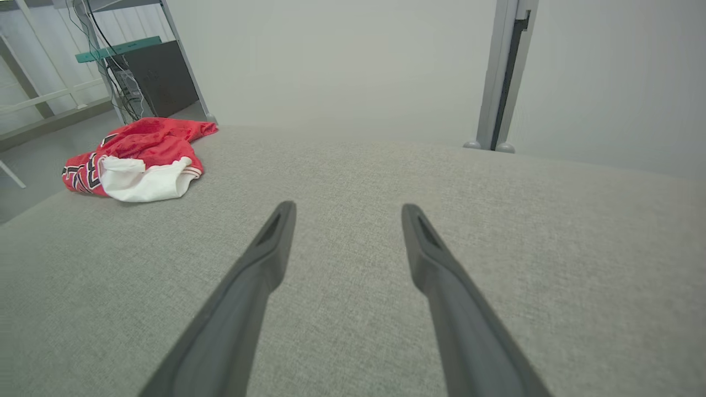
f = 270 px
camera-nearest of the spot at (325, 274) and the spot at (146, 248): spot at (325, 274)
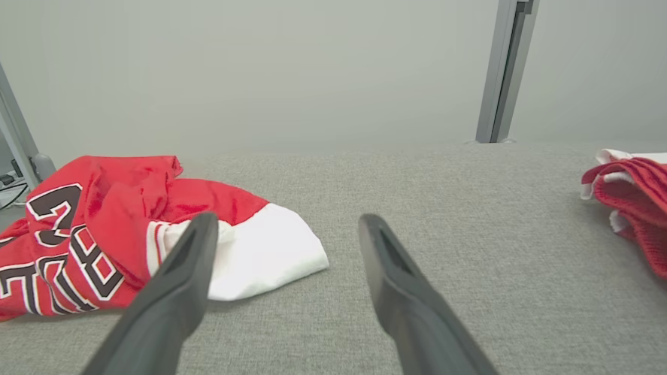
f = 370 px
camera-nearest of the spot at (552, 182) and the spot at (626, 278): spot at (626, 278)
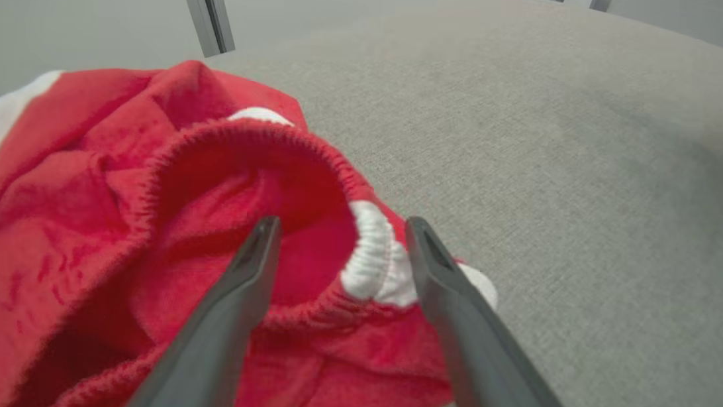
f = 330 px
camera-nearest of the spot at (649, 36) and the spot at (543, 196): spot at (543, 196)
